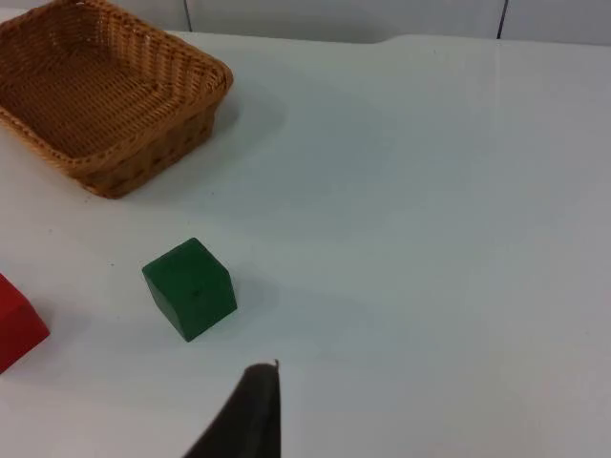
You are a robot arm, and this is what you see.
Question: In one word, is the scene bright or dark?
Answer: Bright

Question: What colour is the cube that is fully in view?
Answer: Dark green

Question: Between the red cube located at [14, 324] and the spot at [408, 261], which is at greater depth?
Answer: The spot at [408, 261].

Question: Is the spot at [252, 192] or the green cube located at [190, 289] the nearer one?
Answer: The green cube located at [190, 289].

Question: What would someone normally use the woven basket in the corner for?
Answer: It is used for holding or carrying things.

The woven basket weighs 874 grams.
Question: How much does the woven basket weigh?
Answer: 874 grams

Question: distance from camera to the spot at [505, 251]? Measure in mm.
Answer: 498 mm.

